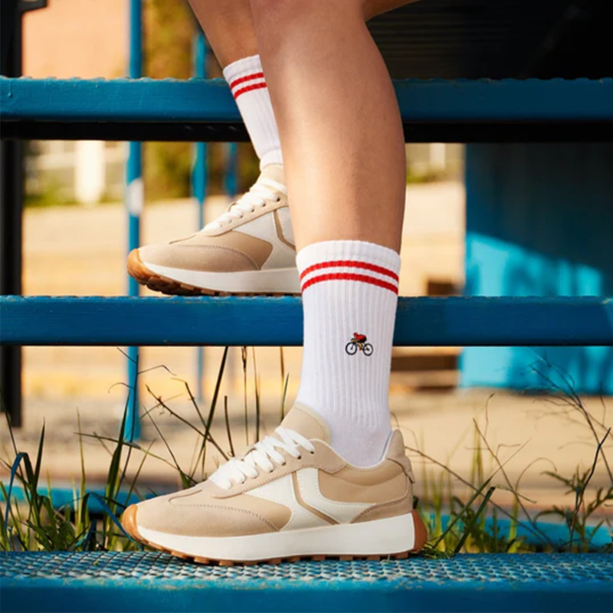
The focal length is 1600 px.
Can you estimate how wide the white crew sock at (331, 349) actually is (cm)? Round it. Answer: 8 cm.
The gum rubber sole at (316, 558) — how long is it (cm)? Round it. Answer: 27 cm.
